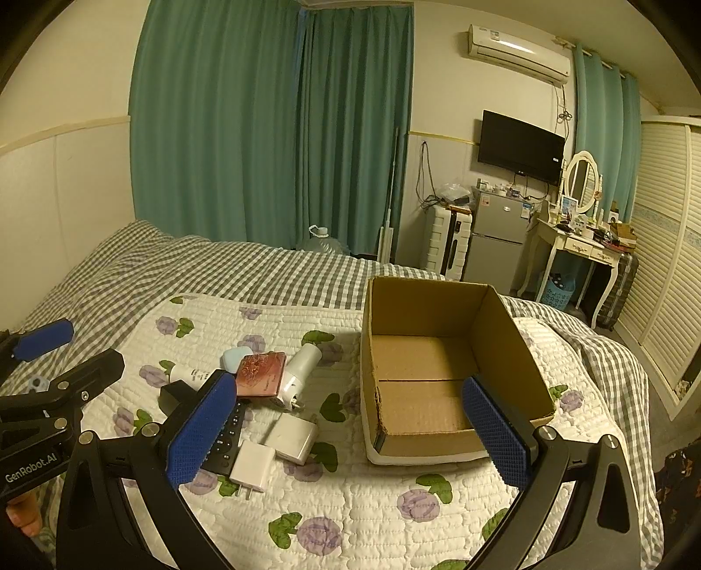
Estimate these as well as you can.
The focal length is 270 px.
**Does the empty cardboard box near (438, 364) sit beyond the 19 cm mark from the camera?
(a) No (b) Yes**
(b) Yes

**Does the white block near (292, 437) sit beyond the 57 cm mark from the camera?
(a) No (b) Yes**
(a) No

**Does the fridge near (497, 246) sit beyond the 80 cm mark from the camera?
(a) No (b) Yes**
(b) Yes

**Does the suitcase near (445, 244) sit beyond the 90 cm mark from the camera?
(a) Yes (b) No**
(a) Yes

**Does the dressing table near (578, 248) sit beyond the 60 cm mark from the camera?
(a) No (b) Yes**
(b) Yes

